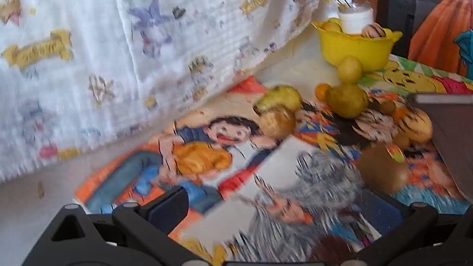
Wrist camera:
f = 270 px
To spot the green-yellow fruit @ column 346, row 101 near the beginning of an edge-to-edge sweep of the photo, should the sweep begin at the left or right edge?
right
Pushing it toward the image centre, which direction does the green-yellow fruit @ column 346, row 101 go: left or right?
left
